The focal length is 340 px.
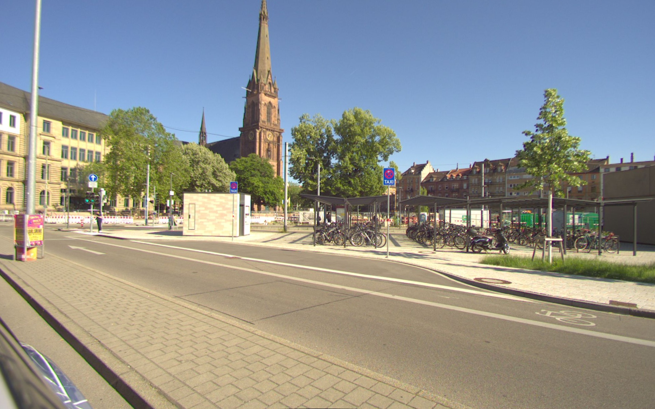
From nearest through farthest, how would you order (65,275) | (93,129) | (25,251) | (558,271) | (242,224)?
(65,275) → (25,251) → (558,271) → (242,224) → (93,129)

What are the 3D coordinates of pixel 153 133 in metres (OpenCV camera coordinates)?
(-31.93, -12.88, 64.42)

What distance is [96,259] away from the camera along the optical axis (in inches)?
427

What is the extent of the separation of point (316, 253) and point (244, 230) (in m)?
11.2

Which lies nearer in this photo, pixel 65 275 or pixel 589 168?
pixel 65 275

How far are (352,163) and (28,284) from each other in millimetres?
62739

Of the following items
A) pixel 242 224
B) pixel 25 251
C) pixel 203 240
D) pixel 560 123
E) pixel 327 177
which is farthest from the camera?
pixel 327 177

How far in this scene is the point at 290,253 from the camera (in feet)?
44.9

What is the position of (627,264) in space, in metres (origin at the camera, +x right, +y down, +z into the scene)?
(10.46, 2.04, 11.66)

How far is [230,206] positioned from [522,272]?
1716cm

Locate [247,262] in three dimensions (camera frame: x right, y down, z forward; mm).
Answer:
(-2472, 1908, 11283)

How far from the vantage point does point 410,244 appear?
19.2 m

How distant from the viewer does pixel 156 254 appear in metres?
12.8

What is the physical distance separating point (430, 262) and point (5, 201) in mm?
76706

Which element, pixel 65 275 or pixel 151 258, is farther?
pixel 151 258

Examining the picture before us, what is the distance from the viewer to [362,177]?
190ft

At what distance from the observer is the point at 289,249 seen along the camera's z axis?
14842 mm

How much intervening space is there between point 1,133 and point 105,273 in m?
73.1

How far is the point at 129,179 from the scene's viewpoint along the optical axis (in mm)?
58322

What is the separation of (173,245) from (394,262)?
1117cm

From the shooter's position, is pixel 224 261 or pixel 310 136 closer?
pixel 224 261

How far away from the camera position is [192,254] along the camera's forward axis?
13414 mm

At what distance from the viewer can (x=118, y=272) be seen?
830 centimetres
